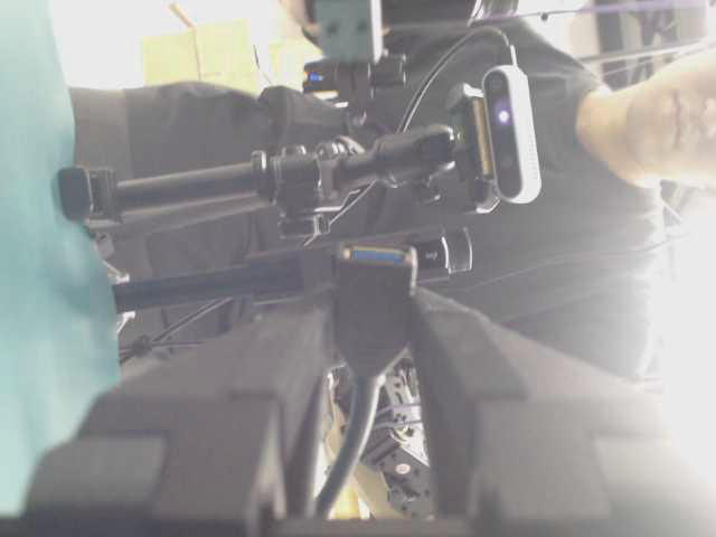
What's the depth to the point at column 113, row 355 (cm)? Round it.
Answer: The distance from the camera to the point at column 113, row 355 is 49 cm.
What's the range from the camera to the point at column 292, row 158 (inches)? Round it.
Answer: Along the camera's viewing axis, the point at column 292, row 158 is 21 in out.
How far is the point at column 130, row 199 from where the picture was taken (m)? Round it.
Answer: Along the camera's viewing axis, the point at column 130, row 199 is 0.52 m out.
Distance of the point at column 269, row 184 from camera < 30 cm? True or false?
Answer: false
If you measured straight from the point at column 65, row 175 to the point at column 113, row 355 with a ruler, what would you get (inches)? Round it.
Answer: The distance separating the point at column 65, row 175 and the point at column 113, row 355 is roughly 5 in.
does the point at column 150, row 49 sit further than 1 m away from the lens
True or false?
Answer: true
